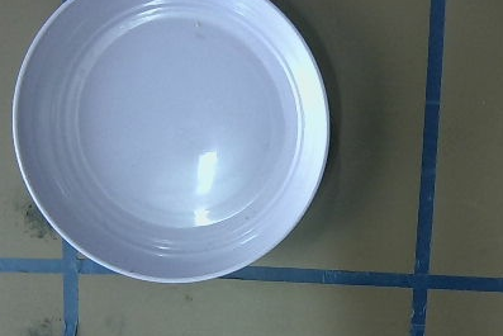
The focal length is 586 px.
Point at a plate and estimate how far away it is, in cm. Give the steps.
Position in the image: (174, 121)
Edges: (13, 123), (329, 123)
Size in pixels = 329 - 13 = 316 px
True size ≈ 20.1 cm
Distance from the camera = focal length · true size / size in pixels = 586 · 20.1 / 316 = 37.3 cm
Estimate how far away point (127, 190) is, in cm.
39.7
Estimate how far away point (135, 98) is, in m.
0.391
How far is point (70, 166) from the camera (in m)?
0.390
